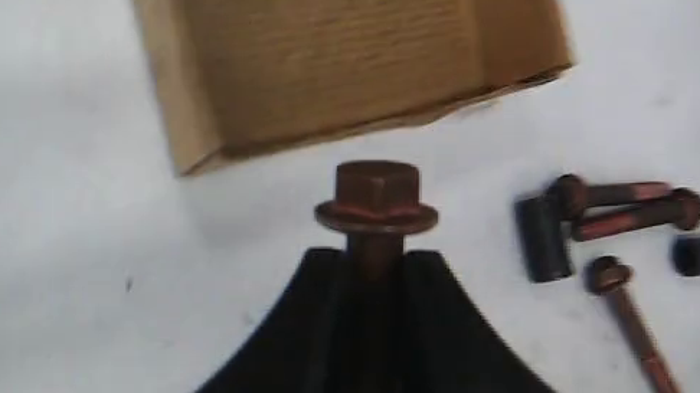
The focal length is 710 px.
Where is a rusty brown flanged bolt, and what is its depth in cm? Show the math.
Location: (605, 272)
Edges: (597, 259), (678, 387)
Size in the image = √((678 − 597)² + (387 − 259)²) = 151 px
Real size ≈ 7.0 cm
Depth = focal length × real size / size in the image = 710 × 7.0 / 151 = 32.9 cm
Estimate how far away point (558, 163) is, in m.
0.32
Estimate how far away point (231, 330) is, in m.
0.24
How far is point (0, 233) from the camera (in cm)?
20.9
